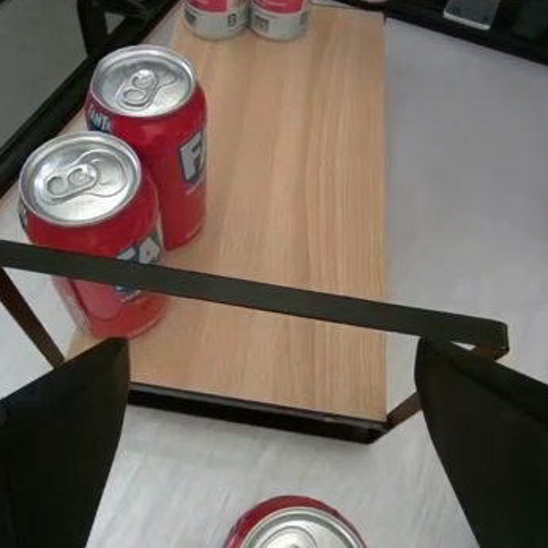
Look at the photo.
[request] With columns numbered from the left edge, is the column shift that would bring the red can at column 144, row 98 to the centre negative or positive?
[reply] Positive
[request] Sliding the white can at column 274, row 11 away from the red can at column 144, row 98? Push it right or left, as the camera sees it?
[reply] Right
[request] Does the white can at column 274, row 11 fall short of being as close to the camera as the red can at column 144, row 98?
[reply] Yes
